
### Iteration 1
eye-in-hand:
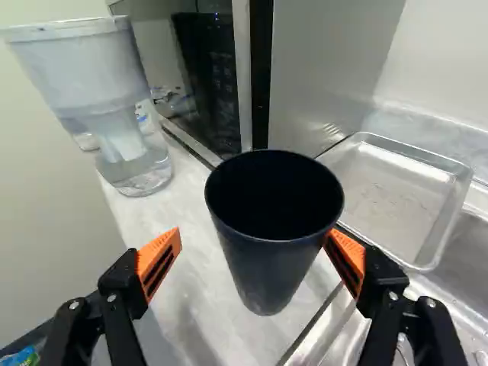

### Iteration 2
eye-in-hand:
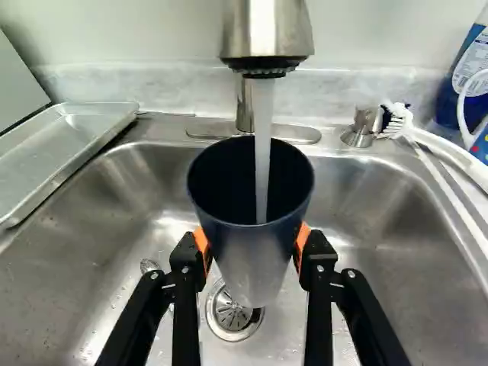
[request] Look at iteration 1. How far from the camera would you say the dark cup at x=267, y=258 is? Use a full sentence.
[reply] From the lens, the dark cup at x=267, y=258 is about 0.101 m away.
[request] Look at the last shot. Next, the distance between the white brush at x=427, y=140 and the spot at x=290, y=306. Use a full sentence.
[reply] A string stretched from the white brush at x=427, y=140 to the spot at x=290, y=306 would measure 0.368 m.
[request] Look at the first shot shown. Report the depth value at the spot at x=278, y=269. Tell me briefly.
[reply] The spot at x=278, y=269 sits 0.111 m from the camera.
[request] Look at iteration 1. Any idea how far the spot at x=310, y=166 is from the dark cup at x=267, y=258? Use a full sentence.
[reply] The distance from the spot at x=310, y=166 to the dark cup at x=267, y=258 is 0.078 m.
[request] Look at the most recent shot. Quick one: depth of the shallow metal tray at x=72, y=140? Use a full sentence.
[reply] The shallow metal tray at x=72, y=140 lies at roughly 0.352 m from the camera.
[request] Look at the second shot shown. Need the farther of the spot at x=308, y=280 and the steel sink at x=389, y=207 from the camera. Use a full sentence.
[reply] For the spot at x=308, y=280 versus the steel sink at x=389, y=207, the deeper object is the steel sink at x=389, y=207.
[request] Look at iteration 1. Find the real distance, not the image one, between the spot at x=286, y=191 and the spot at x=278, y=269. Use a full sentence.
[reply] The segment joining the spot at x=286, y=191 and the spot at x=278, y=269 has a length of 0.076 m.
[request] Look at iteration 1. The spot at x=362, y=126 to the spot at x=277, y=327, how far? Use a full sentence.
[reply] The Euclidean distance from the spot at x=362, y=126 to the spot at x=277, y=327 measures 0.512 m.
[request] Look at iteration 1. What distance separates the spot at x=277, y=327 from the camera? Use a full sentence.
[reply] The distance from the camera to the spot at x=277, y=327 is 0.197 m.
